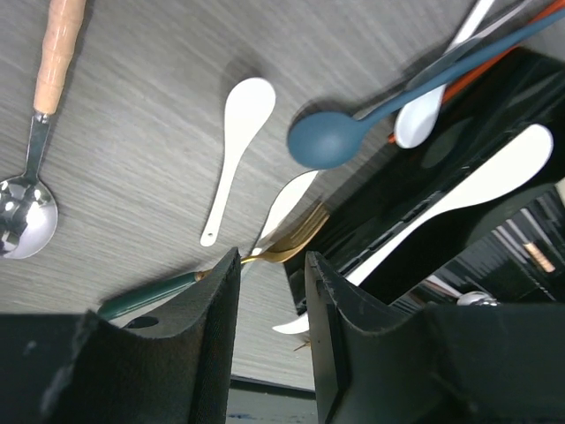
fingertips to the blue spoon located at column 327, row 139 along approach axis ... 8 centimetres
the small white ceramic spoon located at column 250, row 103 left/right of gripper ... left
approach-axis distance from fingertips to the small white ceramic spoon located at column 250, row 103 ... 8 centimetres
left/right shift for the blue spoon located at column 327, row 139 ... right 3 centimetres
